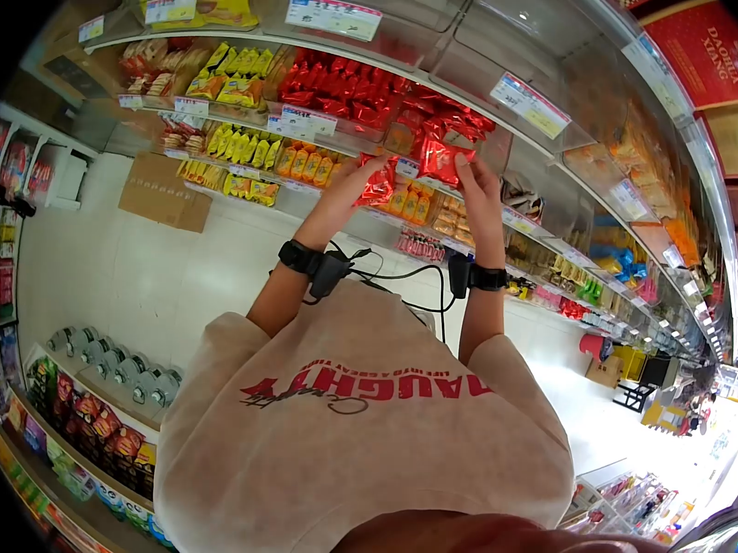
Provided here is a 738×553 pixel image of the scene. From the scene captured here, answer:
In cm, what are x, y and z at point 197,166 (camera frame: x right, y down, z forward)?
(-71.2, -45.1, 95.0)

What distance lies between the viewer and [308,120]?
0.443 m

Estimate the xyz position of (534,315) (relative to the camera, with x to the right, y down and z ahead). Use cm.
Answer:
(106.8, 25.4, 160.7)

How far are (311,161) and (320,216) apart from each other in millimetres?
490

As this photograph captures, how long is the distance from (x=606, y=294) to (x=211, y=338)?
4.847ft

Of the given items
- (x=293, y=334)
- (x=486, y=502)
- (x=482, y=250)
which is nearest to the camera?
(x=486, y=502)

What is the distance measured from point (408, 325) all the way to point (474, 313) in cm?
12.1

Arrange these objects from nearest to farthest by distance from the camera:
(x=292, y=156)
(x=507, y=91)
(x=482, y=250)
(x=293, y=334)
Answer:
(x=507, y=91) < (x=293, y=334) < (x=482, y=250) < (x=292, y=156)

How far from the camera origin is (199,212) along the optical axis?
1.261 m

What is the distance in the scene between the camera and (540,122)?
0.862 feet

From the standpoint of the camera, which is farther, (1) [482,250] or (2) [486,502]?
(1) [482,250]

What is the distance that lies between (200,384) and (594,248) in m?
1.032

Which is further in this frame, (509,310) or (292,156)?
(509,310)

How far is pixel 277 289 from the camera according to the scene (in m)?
0.365

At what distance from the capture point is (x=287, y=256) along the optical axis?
0.369 metres

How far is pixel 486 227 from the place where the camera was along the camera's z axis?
0.387 meters

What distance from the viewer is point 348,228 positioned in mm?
1129

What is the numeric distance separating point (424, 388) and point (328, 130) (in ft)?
1.458

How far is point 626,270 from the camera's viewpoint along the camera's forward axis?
640mm

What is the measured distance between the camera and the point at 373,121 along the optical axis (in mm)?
480

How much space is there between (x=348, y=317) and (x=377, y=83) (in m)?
0.455

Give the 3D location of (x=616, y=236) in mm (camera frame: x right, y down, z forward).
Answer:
(756, -130, 618)

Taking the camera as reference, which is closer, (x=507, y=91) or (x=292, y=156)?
(x=507, y=91)
